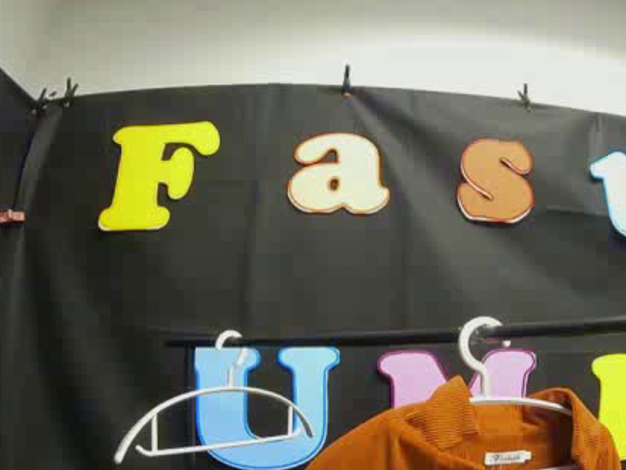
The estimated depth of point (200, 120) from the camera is 48.3 inches.
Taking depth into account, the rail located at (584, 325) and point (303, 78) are 43.9 inches apart.
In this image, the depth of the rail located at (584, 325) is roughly 16.5 inches.
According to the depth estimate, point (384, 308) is 41.7 inches from the camera.
